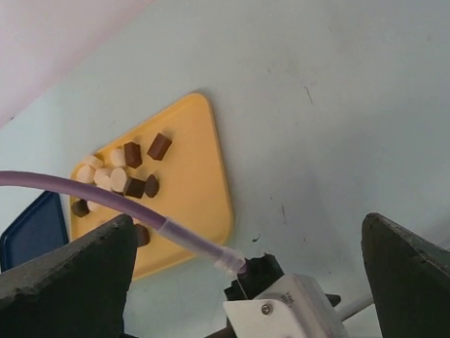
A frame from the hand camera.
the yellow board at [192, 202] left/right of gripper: left
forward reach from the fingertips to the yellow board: 0.236 m
